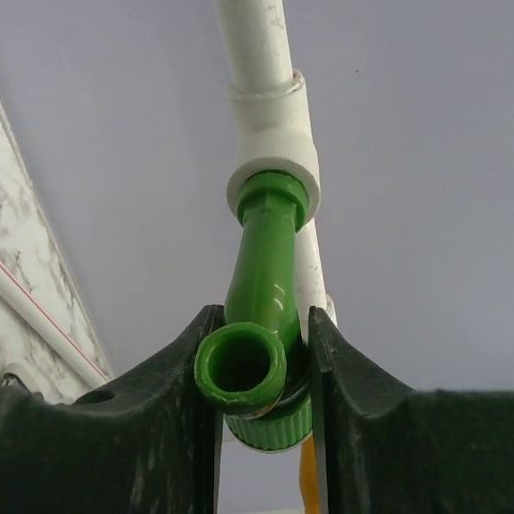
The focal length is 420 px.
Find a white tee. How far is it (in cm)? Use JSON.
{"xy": [275, 140], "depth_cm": 16.5}
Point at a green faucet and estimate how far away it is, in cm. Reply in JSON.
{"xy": [265, 269], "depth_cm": 12.4}
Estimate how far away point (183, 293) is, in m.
0.704
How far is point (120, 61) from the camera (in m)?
0.564
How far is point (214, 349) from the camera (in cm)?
9.7
